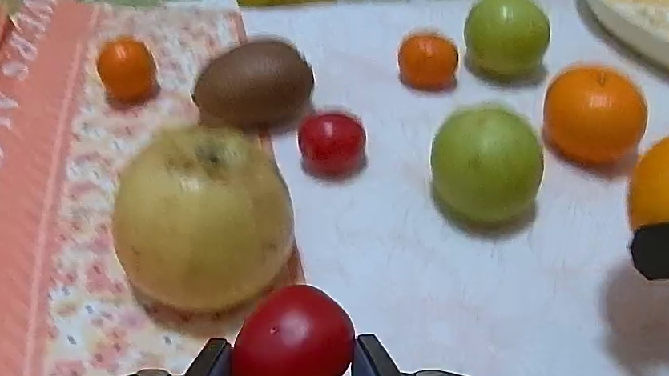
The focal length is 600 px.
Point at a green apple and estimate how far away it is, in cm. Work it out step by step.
Position in the image: (487, 155)
Edge pixels: (481, 105), (493, 225)
Apparent size = sqrt((493 - 481)^2 + (225 - 105)^2) = 121 px
Actual size ≈ 5.3 cm
Depth = focal length * actual size / apparent size = 600 * 5.3 / 121 = 26.3 cm
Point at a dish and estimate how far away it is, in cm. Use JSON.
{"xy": [665, 11], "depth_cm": 42.9}
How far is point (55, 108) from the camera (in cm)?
33.7
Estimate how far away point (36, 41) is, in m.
0.398
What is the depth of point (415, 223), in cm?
26.8
